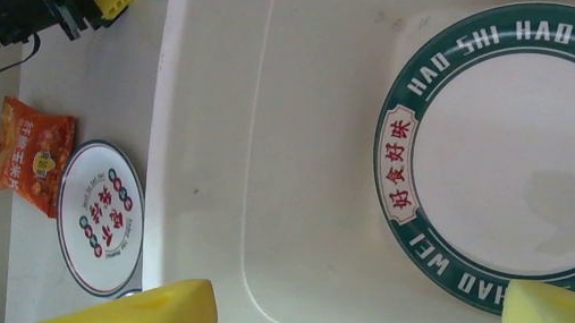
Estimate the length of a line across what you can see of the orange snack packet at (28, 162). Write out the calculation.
Real span ≈ 10.9 cm
Edges: (20, 194), (42, 111)
Span in the image = √((42 - 20)² + (194 - 111)²) = 86 px
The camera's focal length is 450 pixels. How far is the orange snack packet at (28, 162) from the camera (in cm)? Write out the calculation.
Distance from the camera = focal length × real span / span in the image = 450 × 10.9 / 86 = 57.0 cm
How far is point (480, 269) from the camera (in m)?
0.274
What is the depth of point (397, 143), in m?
0.299
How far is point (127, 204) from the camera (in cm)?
49.8
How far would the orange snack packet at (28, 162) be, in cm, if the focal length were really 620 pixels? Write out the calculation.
Distance from the camera = focal length × real span / span in the image = 620 × 10.9 / 86 = 78.6 cm
